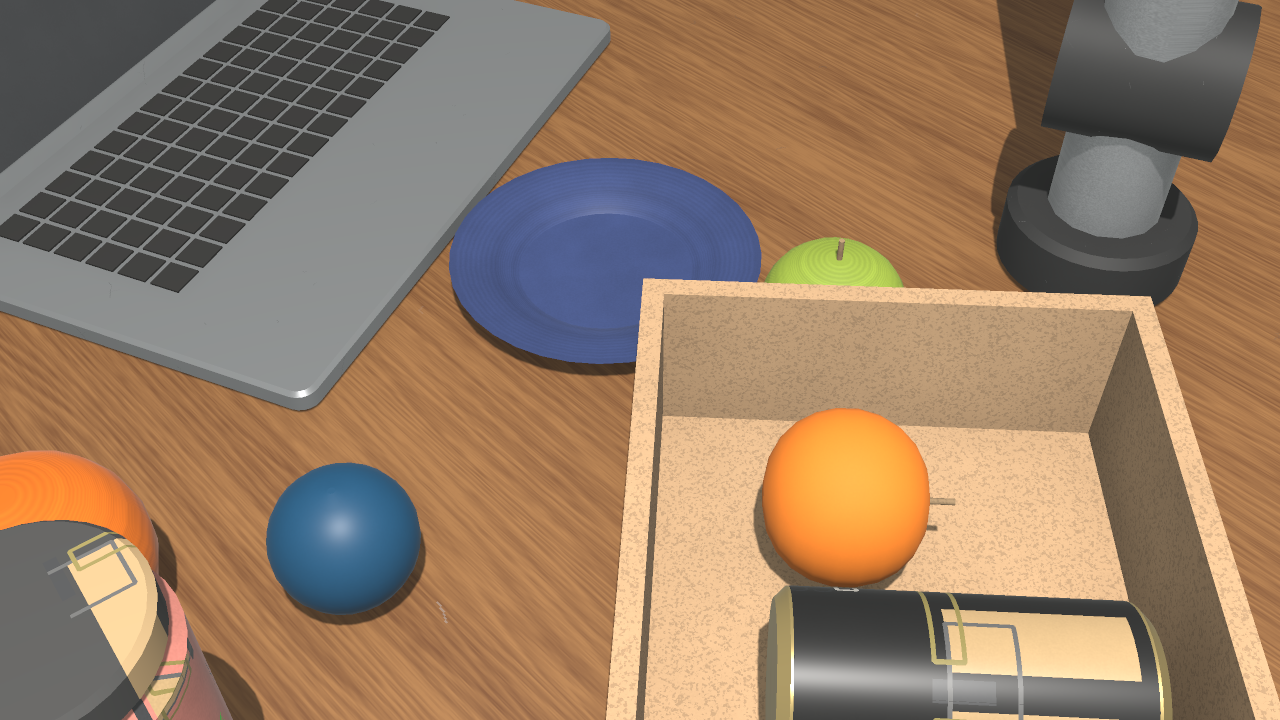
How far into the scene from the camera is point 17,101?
668 mm

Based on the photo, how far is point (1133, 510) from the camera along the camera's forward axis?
1.628ft

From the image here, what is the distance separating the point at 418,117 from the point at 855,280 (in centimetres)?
28.4

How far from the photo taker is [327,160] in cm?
68.0

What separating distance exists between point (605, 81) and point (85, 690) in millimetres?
515

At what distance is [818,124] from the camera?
2.364ft

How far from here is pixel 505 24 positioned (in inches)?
30.41

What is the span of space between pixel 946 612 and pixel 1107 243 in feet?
0.820

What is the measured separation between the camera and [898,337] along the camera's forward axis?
52.3 centimetres

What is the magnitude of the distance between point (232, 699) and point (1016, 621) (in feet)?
0.911

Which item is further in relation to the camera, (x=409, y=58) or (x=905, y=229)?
(x=409, y=58)

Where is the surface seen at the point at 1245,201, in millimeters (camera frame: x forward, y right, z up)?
(672, 313, 82)

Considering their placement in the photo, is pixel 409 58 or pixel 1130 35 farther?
pixel 409 58

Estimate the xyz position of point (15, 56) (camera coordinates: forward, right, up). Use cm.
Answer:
(66.8, -32.1, 15.6)

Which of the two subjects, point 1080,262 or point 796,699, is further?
point 1080,262

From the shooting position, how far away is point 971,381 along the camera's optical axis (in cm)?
53.9

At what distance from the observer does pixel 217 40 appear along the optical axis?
2.498 ft
